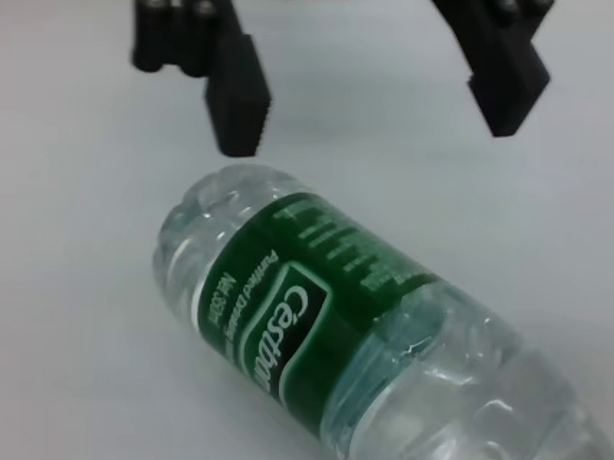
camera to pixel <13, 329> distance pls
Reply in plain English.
It's about 30.5 cm away.
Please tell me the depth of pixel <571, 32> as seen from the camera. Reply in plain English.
I'd estimate 45.4 cm.
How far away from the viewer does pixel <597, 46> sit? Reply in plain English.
It's 44.4 cm away.
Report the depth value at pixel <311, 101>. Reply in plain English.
Estimated at 40.7 cm.
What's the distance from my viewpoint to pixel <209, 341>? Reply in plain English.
27.0 cm or so.
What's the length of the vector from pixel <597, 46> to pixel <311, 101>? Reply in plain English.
roughly 15.5 cm
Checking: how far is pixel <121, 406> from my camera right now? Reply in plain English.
Around 28.2 cm.
